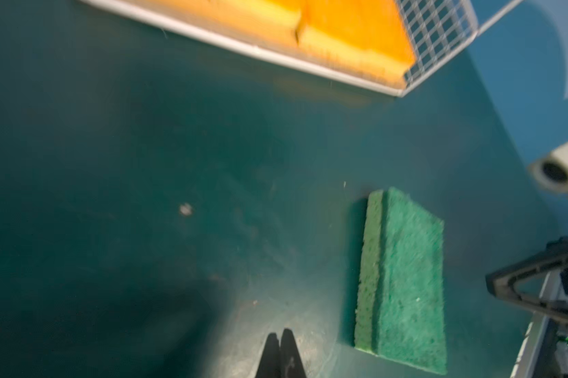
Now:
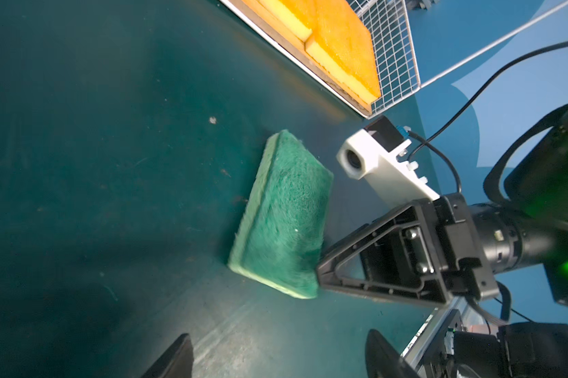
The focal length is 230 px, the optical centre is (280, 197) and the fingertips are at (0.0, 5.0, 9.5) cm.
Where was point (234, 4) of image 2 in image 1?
[184, 22]
